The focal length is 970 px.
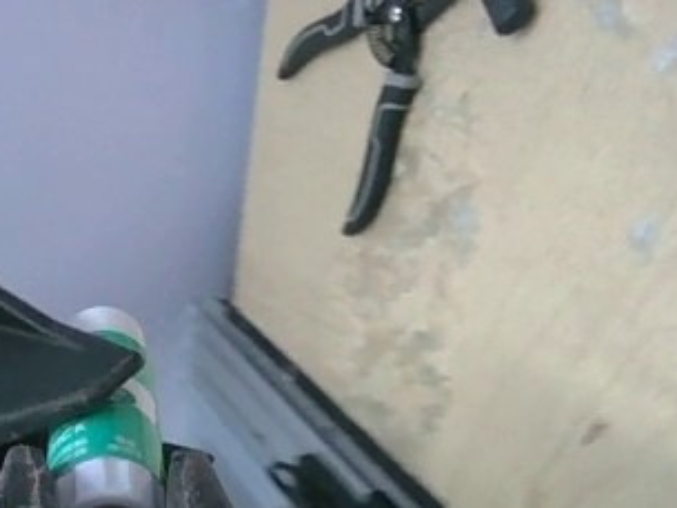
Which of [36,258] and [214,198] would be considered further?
[214,198]

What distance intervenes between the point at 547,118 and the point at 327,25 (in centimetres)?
17.5

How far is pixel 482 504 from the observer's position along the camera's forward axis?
510mm

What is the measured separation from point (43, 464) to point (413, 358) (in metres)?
0.432

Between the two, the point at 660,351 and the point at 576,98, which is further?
the point at 576,98

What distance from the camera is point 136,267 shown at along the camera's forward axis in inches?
28.96

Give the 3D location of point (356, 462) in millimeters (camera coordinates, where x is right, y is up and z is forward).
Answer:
(10, -129, 601)

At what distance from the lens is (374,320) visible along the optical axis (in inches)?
23.06

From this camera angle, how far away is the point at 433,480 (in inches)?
21.37

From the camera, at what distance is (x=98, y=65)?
661 millimetres

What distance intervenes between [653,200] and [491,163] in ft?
0.309

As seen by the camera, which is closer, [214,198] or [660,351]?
[660,351]

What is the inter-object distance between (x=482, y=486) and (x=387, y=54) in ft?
0.764

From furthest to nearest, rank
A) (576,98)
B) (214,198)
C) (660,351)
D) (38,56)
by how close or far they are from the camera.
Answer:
1. (214,198)
2. (38,56)
3. (576,98)
4. (660,351)

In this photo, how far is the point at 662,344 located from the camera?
414 mm

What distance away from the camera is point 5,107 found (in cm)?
63.7

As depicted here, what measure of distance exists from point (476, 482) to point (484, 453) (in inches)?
0.69

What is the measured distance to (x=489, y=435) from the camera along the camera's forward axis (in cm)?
50.3

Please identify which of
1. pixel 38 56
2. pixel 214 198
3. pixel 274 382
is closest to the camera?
pixel 38 56

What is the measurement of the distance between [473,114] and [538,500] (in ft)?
0.618

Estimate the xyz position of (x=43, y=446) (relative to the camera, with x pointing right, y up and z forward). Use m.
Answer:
(-0.050, -0.032, 0.155)

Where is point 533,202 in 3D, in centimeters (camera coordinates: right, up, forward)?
(8.5, 2.1, 47.0)

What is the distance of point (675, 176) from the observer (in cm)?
40.6
